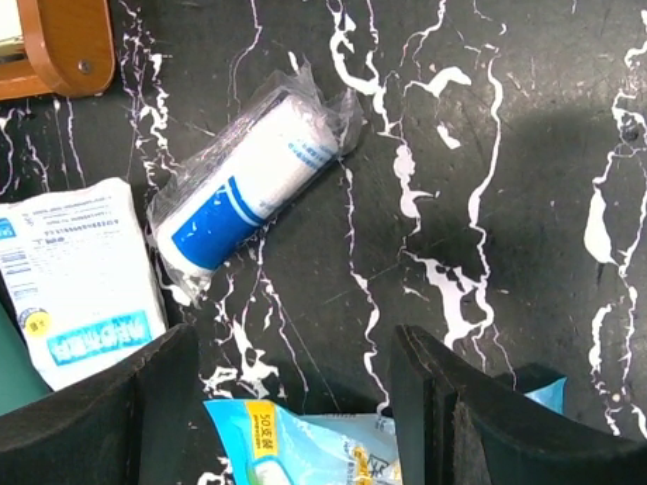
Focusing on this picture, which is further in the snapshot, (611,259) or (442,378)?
(611,259)

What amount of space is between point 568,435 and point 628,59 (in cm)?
16.0

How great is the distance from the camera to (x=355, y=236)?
0.232 meters

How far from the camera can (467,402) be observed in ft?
0.285

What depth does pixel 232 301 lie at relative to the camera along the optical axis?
0.259 metres

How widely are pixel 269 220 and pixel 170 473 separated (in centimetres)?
12.8

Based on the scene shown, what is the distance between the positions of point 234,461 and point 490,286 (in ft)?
0.479

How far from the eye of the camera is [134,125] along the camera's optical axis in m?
0.261

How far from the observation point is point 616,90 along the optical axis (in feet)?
0.619

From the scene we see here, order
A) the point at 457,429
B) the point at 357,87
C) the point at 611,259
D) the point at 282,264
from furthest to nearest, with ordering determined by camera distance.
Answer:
the point at 282,264
the point at 357,87
the point at 611,259
the point at 457,429

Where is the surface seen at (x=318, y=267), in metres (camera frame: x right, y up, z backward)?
(-0.002, -0.011, -0.240)

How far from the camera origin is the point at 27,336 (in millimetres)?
282

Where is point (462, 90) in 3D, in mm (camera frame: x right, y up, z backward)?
(51, 56, -207)

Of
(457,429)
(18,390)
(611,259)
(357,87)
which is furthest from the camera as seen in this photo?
(18,390)

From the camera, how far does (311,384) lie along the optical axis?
0.252 metres

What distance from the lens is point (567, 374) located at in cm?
21.0

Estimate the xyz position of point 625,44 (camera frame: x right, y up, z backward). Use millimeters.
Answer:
(100, 66, -186)

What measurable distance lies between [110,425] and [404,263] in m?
0.160

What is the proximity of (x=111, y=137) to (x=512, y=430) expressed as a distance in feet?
0.797

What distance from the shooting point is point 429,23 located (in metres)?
0.207

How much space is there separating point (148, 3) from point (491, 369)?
0.702 feet

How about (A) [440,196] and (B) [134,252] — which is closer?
(A) [440,196]

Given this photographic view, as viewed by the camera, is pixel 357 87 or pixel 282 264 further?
pixel 282 264
